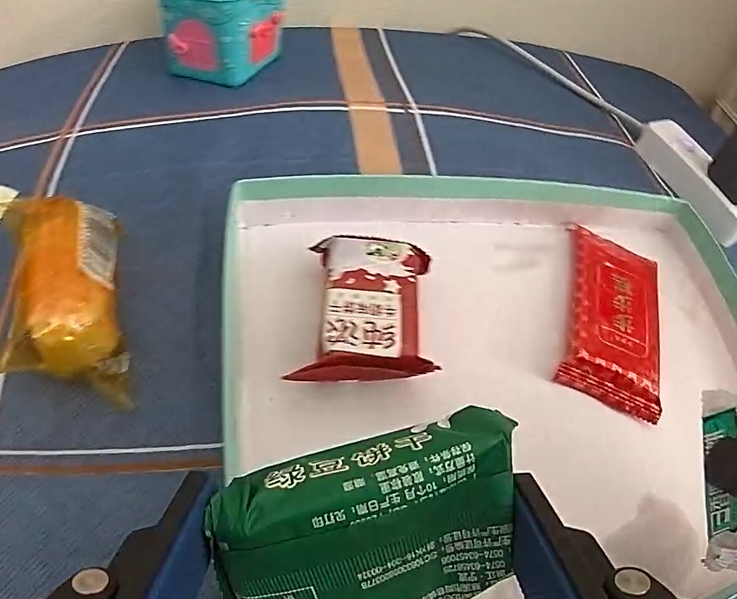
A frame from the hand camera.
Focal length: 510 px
Is the dark-green packet at (366,527) more distant from the camera than 200 mm?
no

Range to the point at (105,525), in millimeters? Roughly is fine.
It's roughly 170 mm from the lens.

From this vantage point, how far off is the point at (388,33), in millimeters? Roughly is fine.
Close to 439 mm.

distance camera the point at (685,347)
(Unit: millimeters) Roughly is fine.
260 mm.

Taking depth into account, what's the distance between the dark-green packet at (366,527) and the point at (719,131), in millimeters? Roughly is fine.
Best guess: 601 mm.

In this picture, how far from the camera is the point at (679,428), in millimeters? Roughly is fine.
Maybe 227 mm.

Does the point at (534,47) lie farther from the camera than the point at (634,498)?
yes

